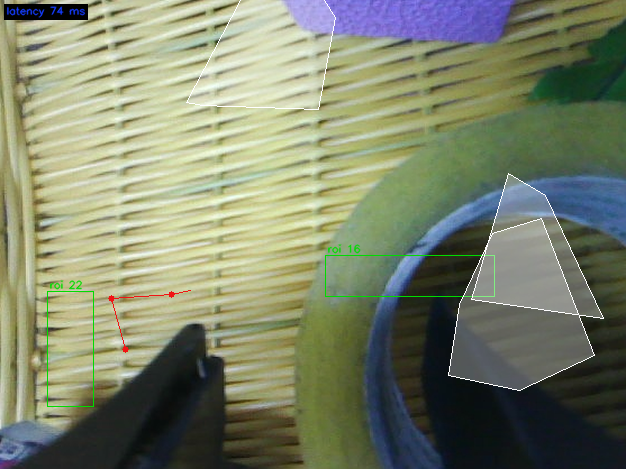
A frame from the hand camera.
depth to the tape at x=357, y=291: 11.5 cm
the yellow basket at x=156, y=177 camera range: 18.4 cm
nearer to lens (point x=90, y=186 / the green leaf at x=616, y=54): The green leaf at x=616, y=54
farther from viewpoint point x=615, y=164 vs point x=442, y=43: Point x=442, y=43
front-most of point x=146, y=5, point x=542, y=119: Point x=542, y=119
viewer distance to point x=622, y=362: 15.2 cm
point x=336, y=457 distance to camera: 11.4 cm
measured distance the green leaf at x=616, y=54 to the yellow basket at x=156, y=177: 14.0 cm
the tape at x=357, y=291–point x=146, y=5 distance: 13.2 cm
